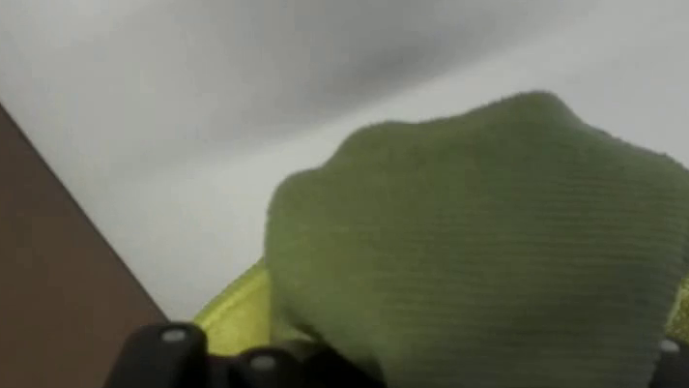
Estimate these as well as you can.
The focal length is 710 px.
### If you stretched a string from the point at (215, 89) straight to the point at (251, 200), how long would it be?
0.066 m

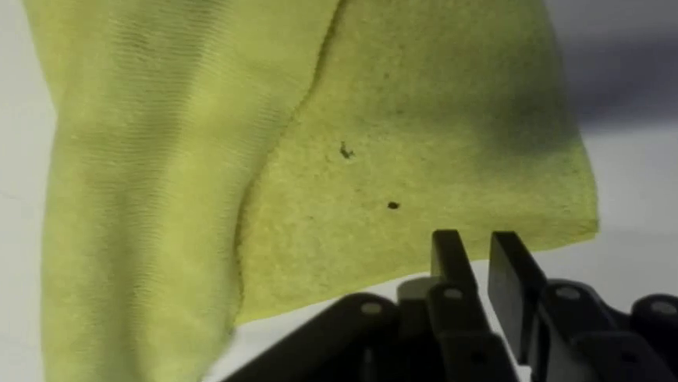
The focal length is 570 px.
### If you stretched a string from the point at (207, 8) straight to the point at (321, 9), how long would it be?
0.036 m

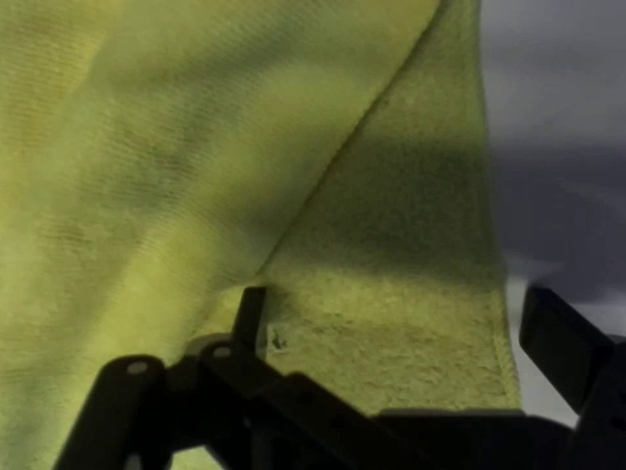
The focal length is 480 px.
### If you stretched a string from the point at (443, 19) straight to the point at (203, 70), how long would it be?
0.067 m

